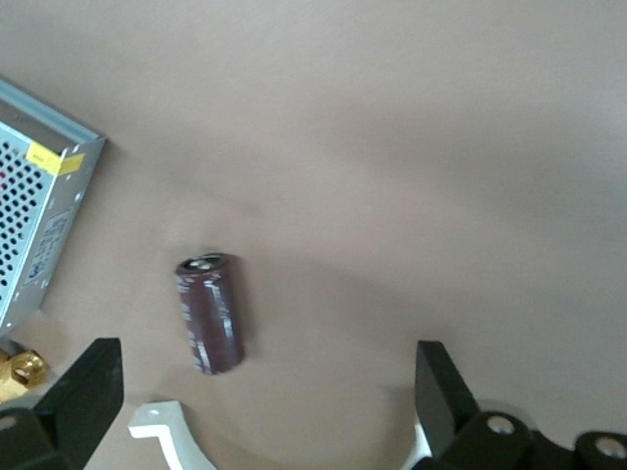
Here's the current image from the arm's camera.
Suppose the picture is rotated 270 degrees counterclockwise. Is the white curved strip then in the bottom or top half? top
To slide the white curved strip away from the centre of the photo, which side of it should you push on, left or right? right
